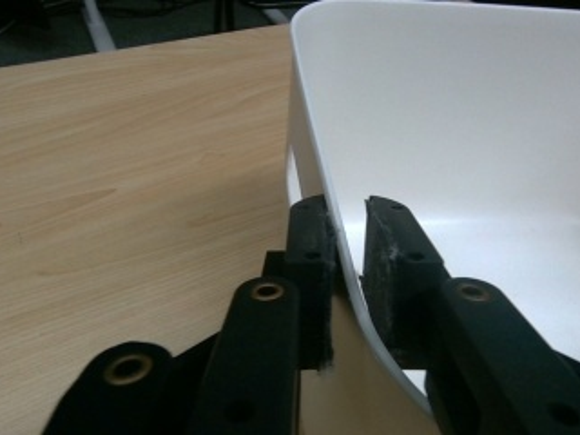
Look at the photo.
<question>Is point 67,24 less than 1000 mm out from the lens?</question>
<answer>No</answer>
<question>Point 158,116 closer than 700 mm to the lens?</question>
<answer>Yes</answer>
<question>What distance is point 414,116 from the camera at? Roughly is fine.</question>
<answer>226 mm</answer>
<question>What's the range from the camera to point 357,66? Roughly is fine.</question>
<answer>202 mm</answer>
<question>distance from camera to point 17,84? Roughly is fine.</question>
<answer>364 mm</answer>
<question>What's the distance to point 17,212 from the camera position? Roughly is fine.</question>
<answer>270 mm</answer>
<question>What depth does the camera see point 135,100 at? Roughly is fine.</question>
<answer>360 mm</answer>
